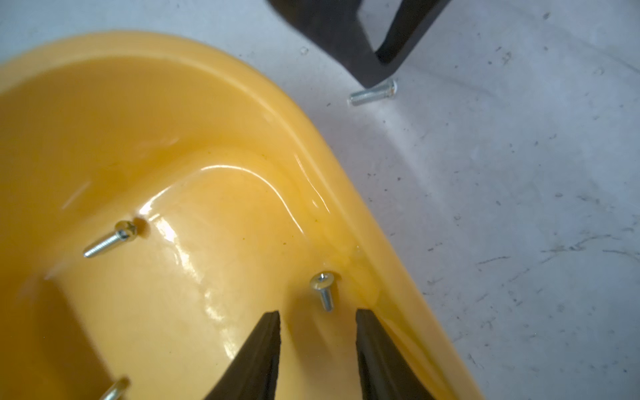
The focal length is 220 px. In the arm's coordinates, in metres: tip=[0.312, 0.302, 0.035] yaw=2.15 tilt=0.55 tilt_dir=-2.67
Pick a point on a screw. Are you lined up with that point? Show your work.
Screw: pixel (125, 231)
Spot straight below the gripper: (315, 310)
Gap right in the image ≈ -0.086 m
Gap up in the image ≈ 0.037 m
Image right, in the arm's axes = (cos(yaw), sin(yaw)) = (cos(2.15), sin(2.15)) = (-0.547, 0.837)
Image up, in the arm's axes = (-sin(yaw), cos(yaw)) = (-0.837, -0.547)
Move = gap right × image right + gap up × image up = -0.086 × (-0.547, 0.837) + 0.037 × (-0.837, -0.547) = (0.016, -0.092) m
Target = tip + move = (0.312, 0.302) + (0.016, -0.092) = (0.328, 0.210) m
Distance to move = √(0.016² + (-0.092)²) = 0.093 m
Lined up (within 0.02 m)? 0.093 ≥ 0.02, so no
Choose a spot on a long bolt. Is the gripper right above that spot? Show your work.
Long bolt: pixel (385, 90)
Spot straight below the gripper: (315, 310)
Gap right in the image ≈ 0.038 m
Gap up in the image ≈ 0.107 m
Image right, in the arm's axes = (cos(yaw), sin(yaw)) = (cos(2.15), sin(2.15)) = (-0.547, 0.837)
Image up, in the arm's axes = (-sin(yaw), cos(yaw)) = (-0.837, -0.547)
Move = gap right × image right + gap up × image up = 0.038 × (-0.547, 0.837) + 0.107 × (-0.837, -0.547) = (-0.110, -0.027) m
Target = tip + move = (0.312, 0.302) + (-0.110, -0.027) = (0.202, 0.275) m
Distance to move = √((-0.110)² + (-0.027)²) = 0.113 m
Lined up (within 0.02 m)? 0.113 ≥ 0.02, so no
